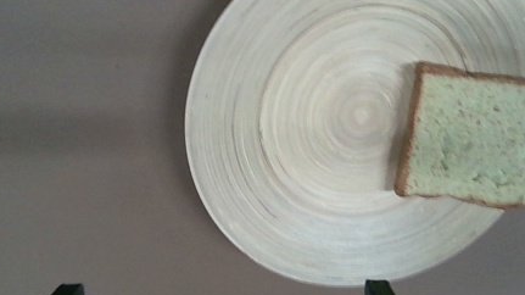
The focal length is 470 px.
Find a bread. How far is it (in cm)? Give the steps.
Location: (492, 140)
Endpoints: (486, 205), (507, 75)
Apparent span = √((507 - 486)² + (205 - 75)²) = 132 px
True span ≈ 11.2 cm
Distance from the camera = focal length · true span / apparent span = 470 · 11.2 / 132 = 39.9 cm
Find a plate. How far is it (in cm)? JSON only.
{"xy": [303, 77], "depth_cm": 38.2}
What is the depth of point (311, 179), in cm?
41.2
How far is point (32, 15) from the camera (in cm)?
34.9
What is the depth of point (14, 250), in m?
0.41
